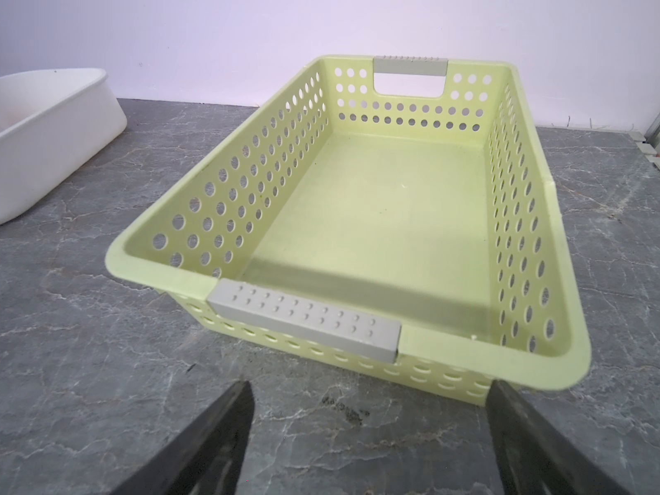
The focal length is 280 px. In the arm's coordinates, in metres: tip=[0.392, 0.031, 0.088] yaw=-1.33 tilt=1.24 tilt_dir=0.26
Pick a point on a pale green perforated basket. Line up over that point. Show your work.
Pale green perforated basket: pixel (384, 207)
Going straight down, the gripper lands at: (373, 445)
Offset right in the image ≈ 0.014 m
Offset up in the image ≈ 0.174 m
Image right, in the arm's axes = (cos(yaw), sin(yaw)) = (cos(-1.33), sin(-1.33)) = (0.238, -0.971)
Image up, in the arm's axes = (-sin(yaw), cos(yaw)) = (0.971, 0.238)
Move = offset right × image right + offset up × image up = 0.014 × (0.238, -0.971) + 0.174 × (0.971, 0.238) = (0.172, 0.028) m
Goal = tip + move = (0.392, 0.031) + (0.172, 0.028) = (0.564, 0.059) m
Length of the move = √(0.172² + 0.028²) = 0.174 m
Lined up before the move (within 0.02 m)? 0.174 ≥ 0.02, so no
